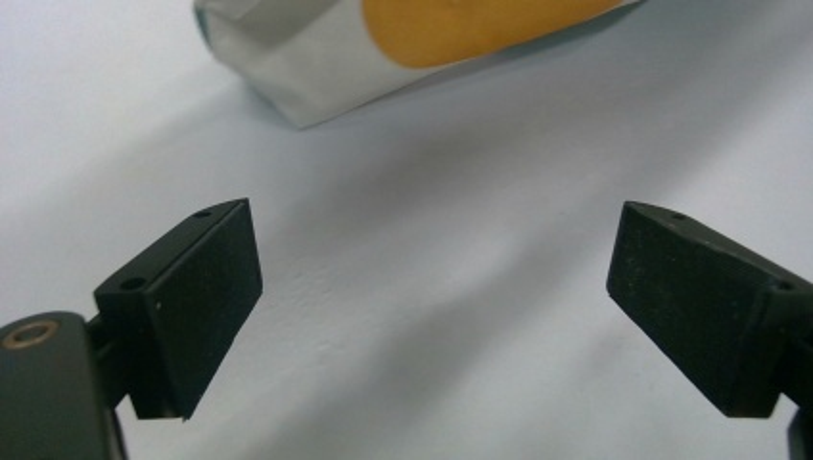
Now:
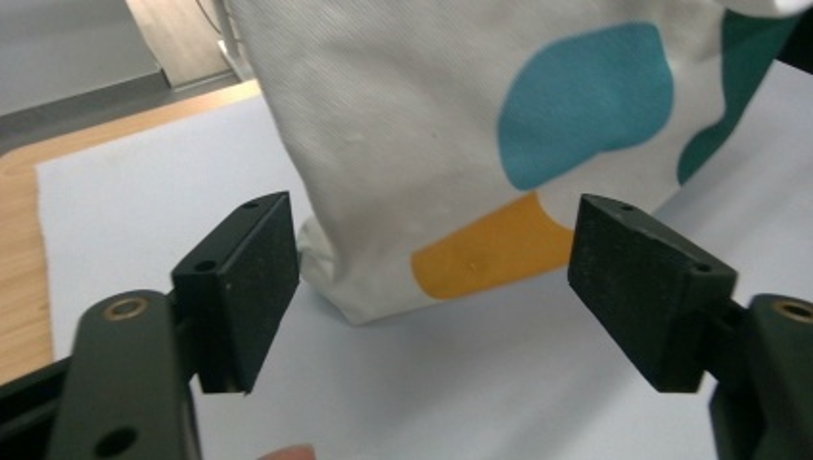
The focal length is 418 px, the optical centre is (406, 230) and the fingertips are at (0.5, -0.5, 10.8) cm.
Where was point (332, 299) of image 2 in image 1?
[262, 89]
